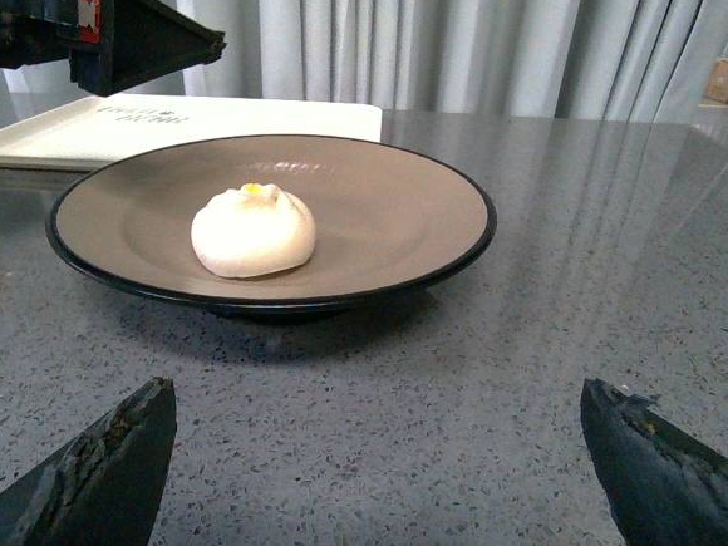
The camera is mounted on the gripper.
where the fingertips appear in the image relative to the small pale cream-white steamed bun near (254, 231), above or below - below
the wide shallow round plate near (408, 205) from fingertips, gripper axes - right: 1.5 in; down: 1.5 in; forward: 7.8 in
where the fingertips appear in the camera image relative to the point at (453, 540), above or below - above
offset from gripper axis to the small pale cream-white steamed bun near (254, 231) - left: 1.6 in; down: 0.8 in
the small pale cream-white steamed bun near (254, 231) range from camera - 8.6 in
